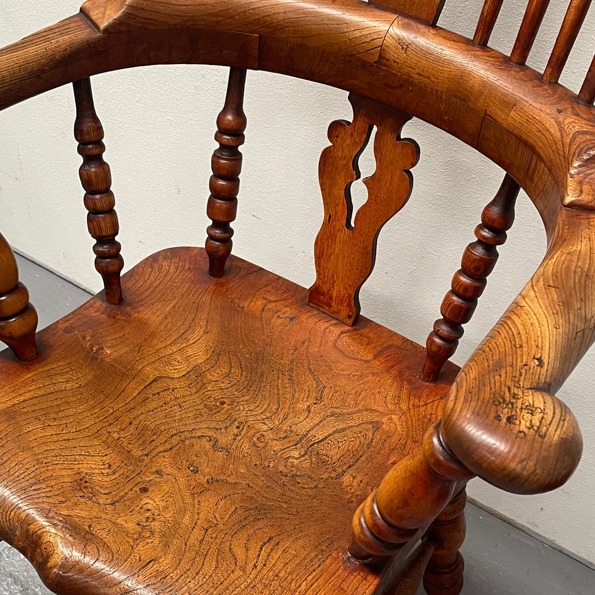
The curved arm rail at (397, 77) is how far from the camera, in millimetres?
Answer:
That's 1015 millimetres.
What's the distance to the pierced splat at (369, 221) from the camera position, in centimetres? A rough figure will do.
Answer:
The pierced splat at (369, 221) sits about 107 centimetres away.
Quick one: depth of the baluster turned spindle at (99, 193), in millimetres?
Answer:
The baluster turned spindle at (99, 193) sits about 1089 millimetres away.
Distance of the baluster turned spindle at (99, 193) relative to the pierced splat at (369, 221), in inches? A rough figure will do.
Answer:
~9 inches
